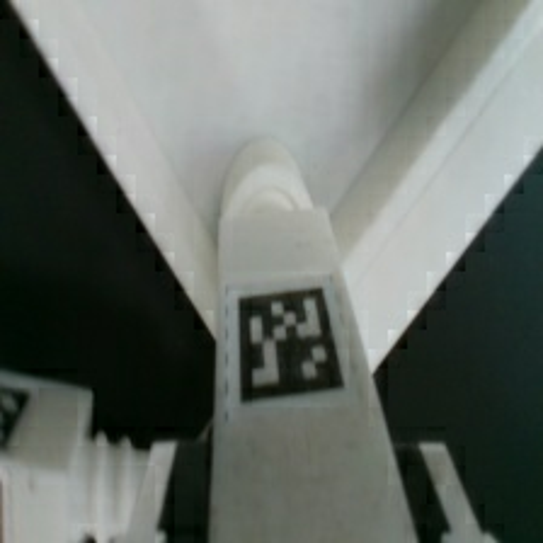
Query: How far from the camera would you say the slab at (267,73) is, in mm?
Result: 141 mm.
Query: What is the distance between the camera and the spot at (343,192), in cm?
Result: 15.3 cm.
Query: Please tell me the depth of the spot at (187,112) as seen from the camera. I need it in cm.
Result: 14.0 cm.
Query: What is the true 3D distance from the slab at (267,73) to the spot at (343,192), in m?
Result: 0.040 m.
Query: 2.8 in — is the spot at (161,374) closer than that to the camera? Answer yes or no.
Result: No.
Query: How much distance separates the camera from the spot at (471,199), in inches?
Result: 5.1 in.
